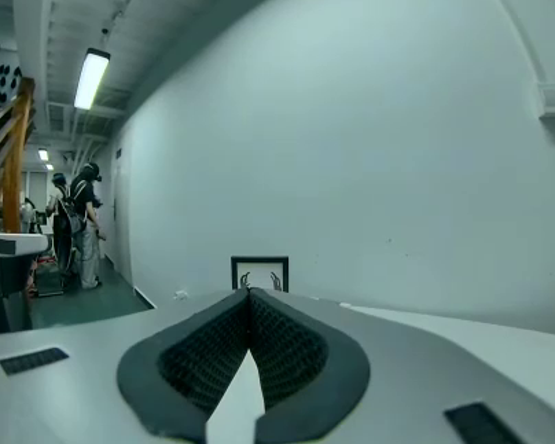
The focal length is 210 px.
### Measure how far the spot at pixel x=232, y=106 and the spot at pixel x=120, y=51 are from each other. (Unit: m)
1.697 m

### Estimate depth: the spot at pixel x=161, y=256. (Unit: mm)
1528 mm

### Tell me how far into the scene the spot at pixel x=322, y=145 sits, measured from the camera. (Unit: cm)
69.6 cm

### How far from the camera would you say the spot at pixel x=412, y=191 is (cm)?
55.4 cm

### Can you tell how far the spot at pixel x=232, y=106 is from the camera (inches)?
36.6 in

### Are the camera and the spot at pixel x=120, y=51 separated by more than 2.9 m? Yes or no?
No

